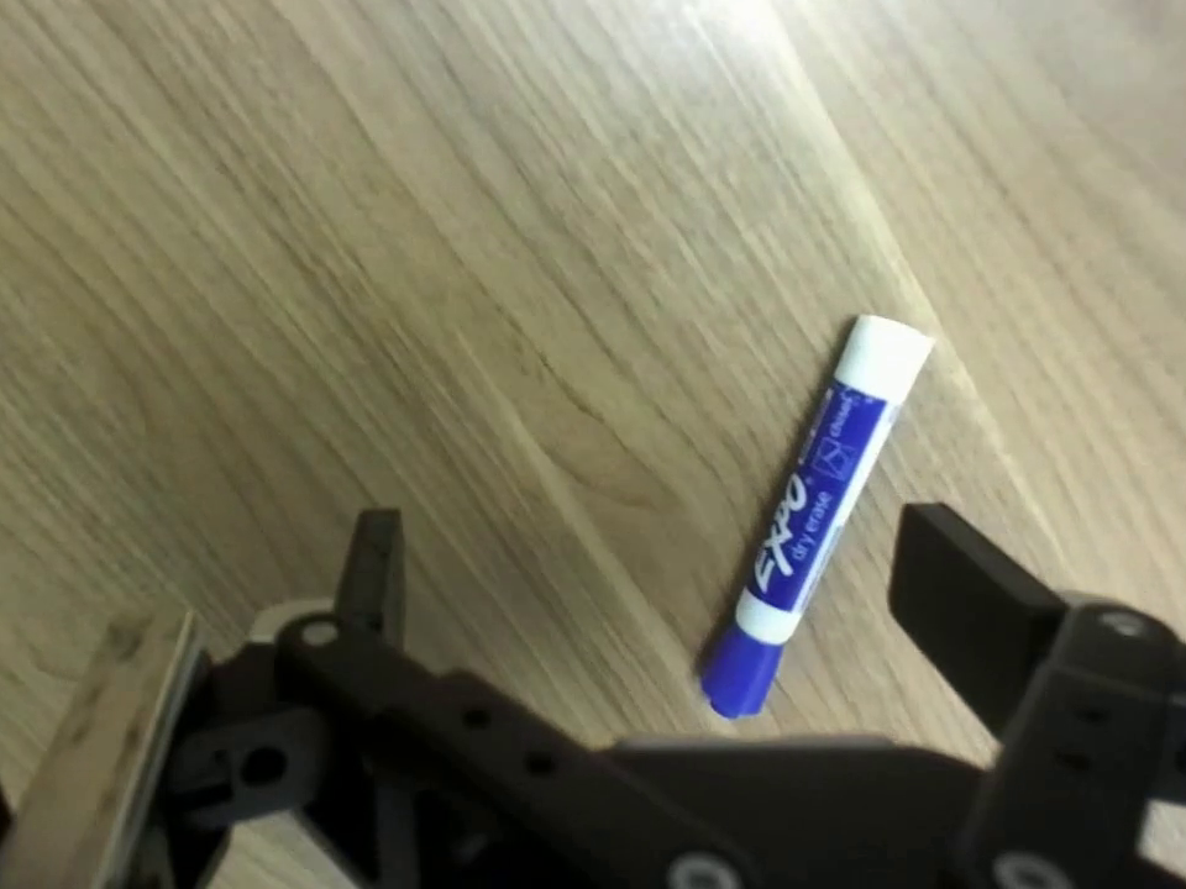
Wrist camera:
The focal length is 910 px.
Prompt: Planning a pinch grasp: is the slim purple-blue marker narrower than the 3 centimetres finger gap? Return JSON.
Response: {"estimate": true}

Prompt: How much does the slim purple-blue marker measure along its longest side (centimetres)? Return JSON.
Response: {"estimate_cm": 12.5}

